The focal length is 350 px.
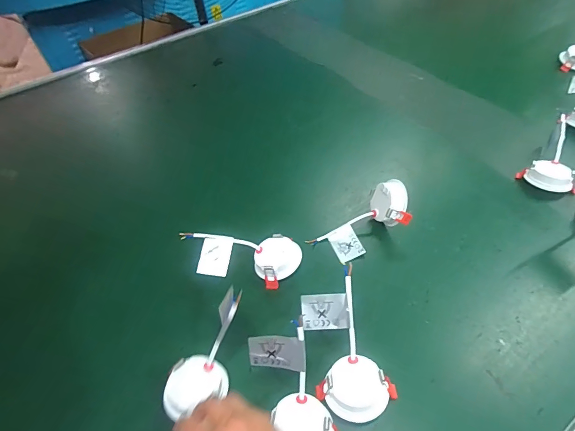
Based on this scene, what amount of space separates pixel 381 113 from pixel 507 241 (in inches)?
16.05

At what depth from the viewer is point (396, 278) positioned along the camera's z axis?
1.662 feet

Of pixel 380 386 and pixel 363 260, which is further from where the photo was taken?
pixel 363 260

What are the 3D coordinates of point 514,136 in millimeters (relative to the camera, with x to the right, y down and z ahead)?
(445, -154, 684)

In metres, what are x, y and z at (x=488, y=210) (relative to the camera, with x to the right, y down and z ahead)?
(0.339, -0.009, 0.588)

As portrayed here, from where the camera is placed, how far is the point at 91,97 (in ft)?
3.088

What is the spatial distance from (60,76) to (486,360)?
122.5cm

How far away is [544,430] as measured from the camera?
0.361m

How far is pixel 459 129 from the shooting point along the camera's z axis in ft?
2.424

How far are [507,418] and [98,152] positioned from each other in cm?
98.8

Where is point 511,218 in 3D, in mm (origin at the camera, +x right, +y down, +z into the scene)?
(363, 4, 564)

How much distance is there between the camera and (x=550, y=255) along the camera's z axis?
1.655ft

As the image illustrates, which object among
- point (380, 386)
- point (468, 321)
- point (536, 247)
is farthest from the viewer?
point (536, 247)

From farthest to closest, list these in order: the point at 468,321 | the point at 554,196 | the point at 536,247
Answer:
the point at 554,196
the point at 536,247
the point at 468,321

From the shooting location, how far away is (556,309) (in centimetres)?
45.1

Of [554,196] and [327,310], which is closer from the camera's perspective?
[327,310]

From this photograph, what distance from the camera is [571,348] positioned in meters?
0.415

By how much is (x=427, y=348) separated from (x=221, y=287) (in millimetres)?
285

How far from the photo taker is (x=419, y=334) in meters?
0.449

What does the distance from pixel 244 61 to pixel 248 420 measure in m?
0.904

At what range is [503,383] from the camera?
40.0 cm

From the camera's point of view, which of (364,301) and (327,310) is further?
(364,301)

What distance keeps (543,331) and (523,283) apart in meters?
0.071
